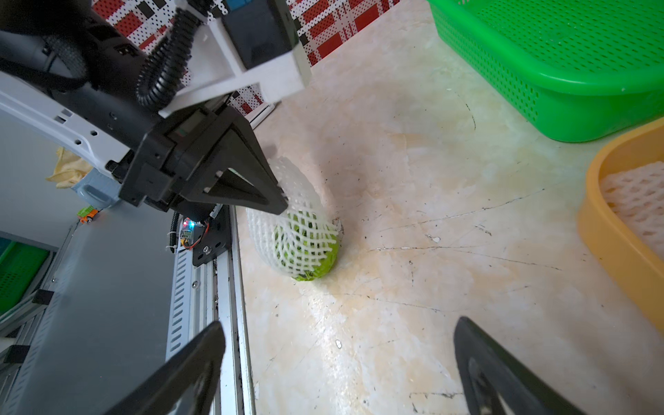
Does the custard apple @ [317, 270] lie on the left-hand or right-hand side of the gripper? left
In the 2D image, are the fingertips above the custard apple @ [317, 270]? no
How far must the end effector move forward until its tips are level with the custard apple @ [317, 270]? 13.9cm
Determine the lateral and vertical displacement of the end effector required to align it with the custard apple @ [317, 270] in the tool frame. left: 2.0cm, down: 9.1cm
